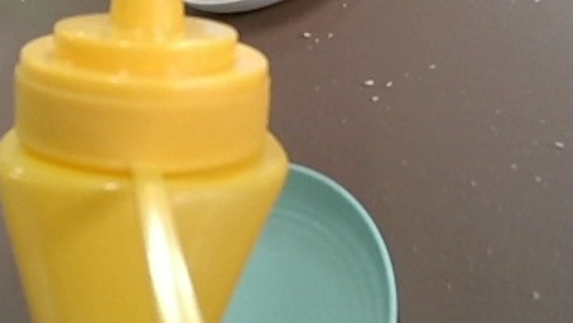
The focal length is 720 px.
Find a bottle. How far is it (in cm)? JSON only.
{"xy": [133, 87], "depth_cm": 8.7}
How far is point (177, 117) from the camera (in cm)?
8.8
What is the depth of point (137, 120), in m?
0.087
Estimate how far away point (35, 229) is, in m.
0.090
